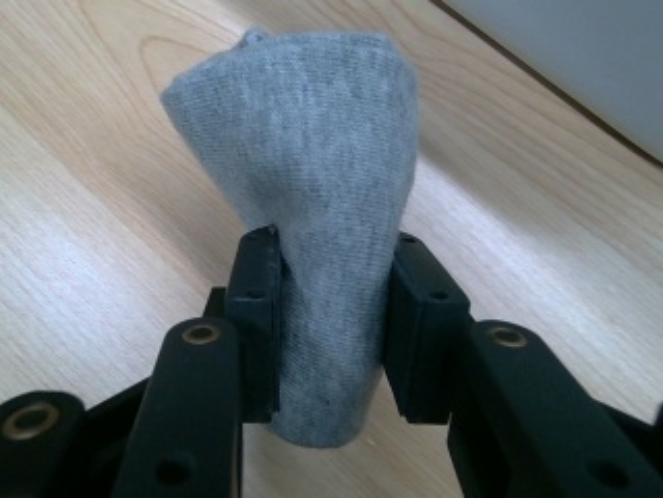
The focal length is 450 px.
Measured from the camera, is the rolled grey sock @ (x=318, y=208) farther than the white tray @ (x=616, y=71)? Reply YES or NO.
NO.
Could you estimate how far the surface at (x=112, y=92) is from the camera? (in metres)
Around 0.137 metres.
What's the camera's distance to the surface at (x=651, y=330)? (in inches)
Around 5.4 inches.
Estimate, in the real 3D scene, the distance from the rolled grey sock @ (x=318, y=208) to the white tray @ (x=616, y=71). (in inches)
Around 3.7 inches.
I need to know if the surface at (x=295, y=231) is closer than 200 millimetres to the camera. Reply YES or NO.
YES.
